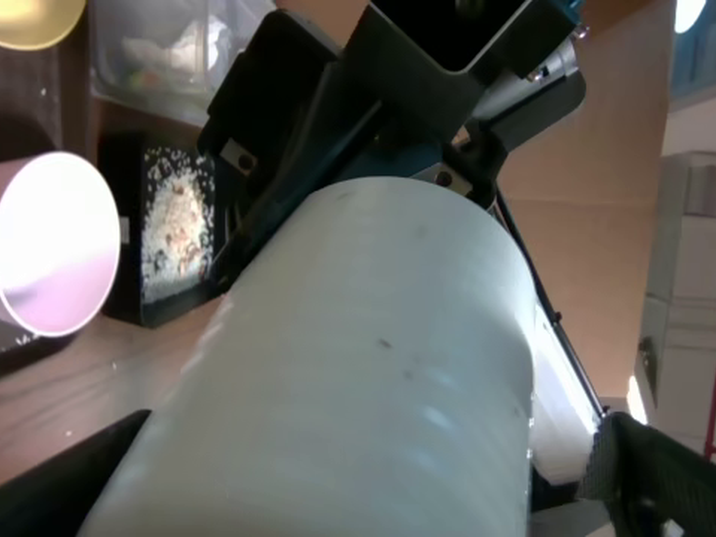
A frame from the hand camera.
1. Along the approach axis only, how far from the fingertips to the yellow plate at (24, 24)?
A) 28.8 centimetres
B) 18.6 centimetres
A
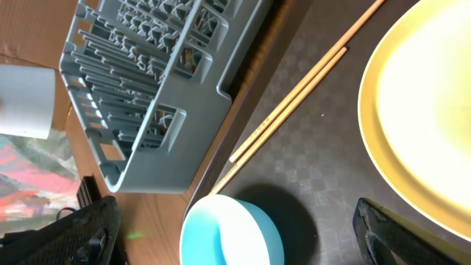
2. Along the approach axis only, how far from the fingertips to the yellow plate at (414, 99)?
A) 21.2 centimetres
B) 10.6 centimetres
B
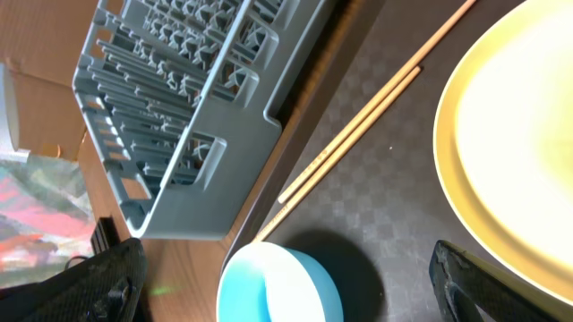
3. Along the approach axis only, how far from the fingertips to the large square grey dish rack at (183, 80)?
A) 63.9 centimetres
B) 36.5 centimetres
B
